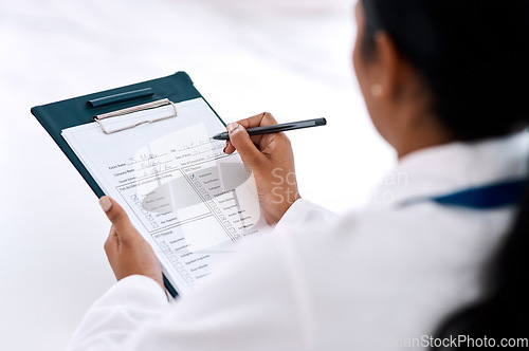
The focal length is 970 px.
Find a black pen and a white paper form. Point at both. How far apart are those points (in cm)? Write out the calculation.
Black pen: at (275, 128), depth ~ 130.3 cm
White paper form: at (175, 185), depth ~ 126.8 cm
Gap across the image ~ 15.2 cm
Depth gap = 130.3 - 126.8 = 3.5 cm
Straight-line distance = sqrt(gap across the image**2 + depth gap**2) = sqrt(15.2**2 + 3.5**2) = 15.6 cm
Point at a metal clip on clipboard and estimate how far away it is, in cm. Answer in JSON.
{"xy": [134, 110], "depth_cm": 135.6}
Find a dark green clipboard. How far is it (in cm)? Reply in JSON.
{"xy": [111, 104], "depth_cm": 136.1}
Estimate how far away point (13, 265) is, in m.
1.364
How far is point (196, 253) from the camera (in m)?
1.193
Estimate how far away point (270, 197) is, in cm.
128.7
